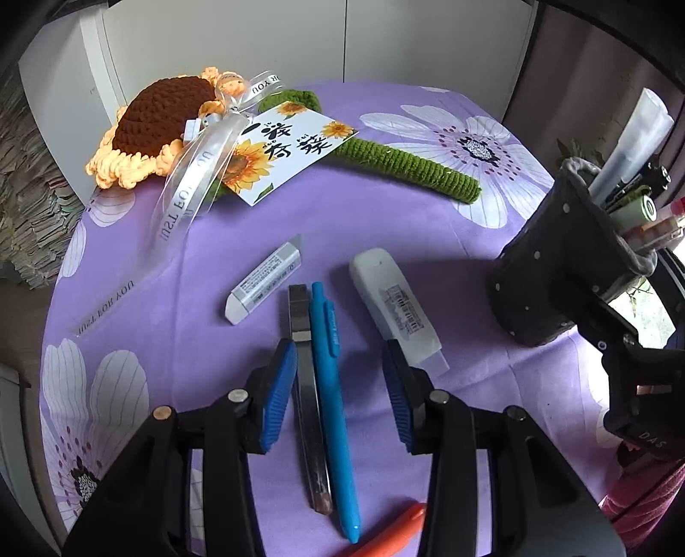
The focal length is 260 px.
**Range to the purple tablecloth at [428, 223] (cm)? Digits only.**
18.1

**Range to the blue pen at [332, 386] (cm)? Digits only.**
11.5

**Range to the green stem at [411, 165] (cm)? Digits only.**
18.5

**Range to point [255, 416] (cm)? Digits only.**
6.9

**Range to the small grey-sleeved eraser at [263, 283] (cm)? Digits only.**
13.6

**Range to the larger white eraser at [396, 309] (cm)? Digits only.**
13.1

**Please give distance of point [255, 416] from the purple tablecloth at [428, 223]. Answer in cm. Digits only.**
16.5

**Depth reading at the crocheted sunflower at [163, 124] (cm)? Digits only.**
16.8

